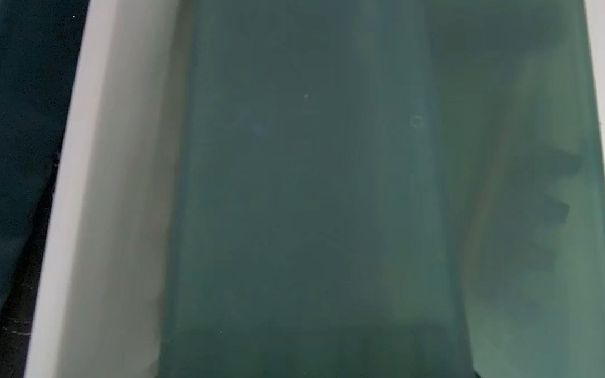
Prompt: Would you say the spot at 549,32 sits under 27 cm away from the camera? (Y/N)
Response: Y

Prompt: Estimate how far the spot at 520,260 lies from the spot at 118,137 in the physical scene. [centimeters]
Response: 13.3

Prompt: Of the spot at 575,53 and the spot at 118,137, which sits deeper in the scene?
Response: spot at 575,53

Prompt: Verify: the spot at 520,260 has smaller depth from the camera than the spot at 378,86. (Y/N)
Response: N

Prompt: Length of the straight line joining the spot at 63,185 and the spot at 348,22 (centimeters)?
Response: 8.7

Prompt: How far does the spot at 348,22 lie from the point of view of this shot (centimeters)?
Response: 11.0

Prompt: Camera-to-spot at 63,185 range (centimeters)?
Response: 9.5

